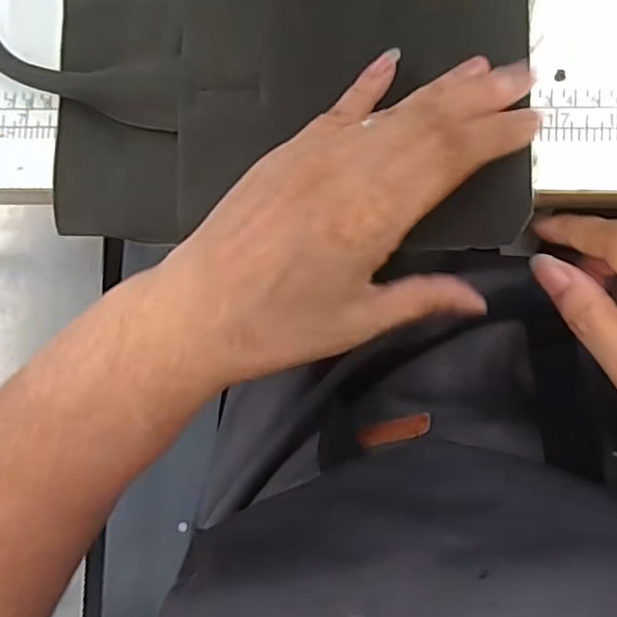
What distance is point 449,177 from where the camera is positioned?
0.656ft

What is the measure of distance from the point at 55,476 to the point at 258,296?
9.4 cm

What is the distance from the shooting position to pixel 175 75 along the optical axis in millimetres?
277

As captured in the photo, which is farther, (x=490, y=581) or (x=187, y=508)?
(x=187, y=508)

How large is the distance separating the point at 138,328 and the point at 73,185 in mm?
112

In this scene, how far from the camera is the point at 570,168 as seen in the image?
0.744 ft

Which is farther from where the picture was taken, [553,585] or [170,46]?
[170,46]

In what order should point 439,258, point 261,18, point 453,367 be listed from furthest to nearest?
point 439,258
point 453,367
point 261,18

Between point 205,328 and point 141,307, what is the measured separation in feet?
0.08

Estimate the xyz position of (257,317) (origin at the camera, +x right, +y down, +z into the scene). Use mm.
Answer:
(-16, 2, 219)

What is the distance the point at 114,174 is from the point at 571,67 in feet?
0.70

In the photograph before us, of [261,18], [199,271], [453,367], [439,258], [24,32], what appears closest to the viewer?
[199,271]

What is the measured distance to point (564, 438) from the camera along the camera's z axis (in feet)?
1.08

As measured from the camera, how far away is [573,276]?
0.23 m

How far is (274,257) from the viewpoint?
21.2 centimetres

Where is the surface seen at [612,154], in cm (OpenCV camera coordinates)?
(12.7, -6.5, 22.2)

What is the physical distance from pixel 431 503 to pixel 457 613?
2.82 inches

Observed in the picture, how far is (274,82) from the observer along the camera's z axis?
0.26 meters

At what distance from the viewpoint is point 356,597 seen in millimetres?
199

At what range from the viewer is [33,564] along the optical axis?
0.25 meters

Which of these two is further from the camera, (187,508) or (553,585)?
(187,508)

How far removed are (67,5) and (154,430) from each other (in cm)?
21.4

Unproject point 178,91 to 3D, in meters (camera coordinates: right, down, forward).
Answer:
(-0.056, -0.099, 0.275)
